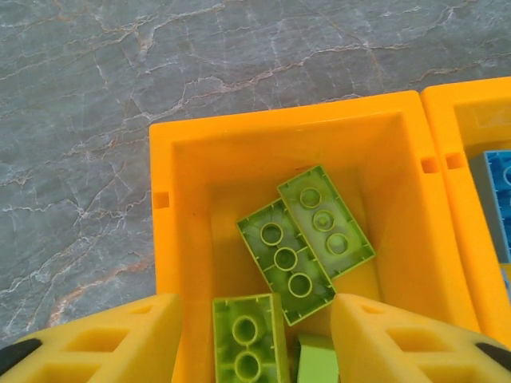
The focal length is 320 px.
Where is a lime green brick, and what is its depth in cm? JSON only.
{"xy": [251, 353], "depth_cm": 14.5}
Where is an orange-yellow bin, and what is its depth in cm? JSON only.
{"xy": [219, 167], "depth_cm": 17.2}
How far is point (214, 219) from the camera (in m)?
0.203
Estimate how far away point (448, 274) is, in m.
0.118
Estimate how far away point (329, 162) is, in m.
0.185
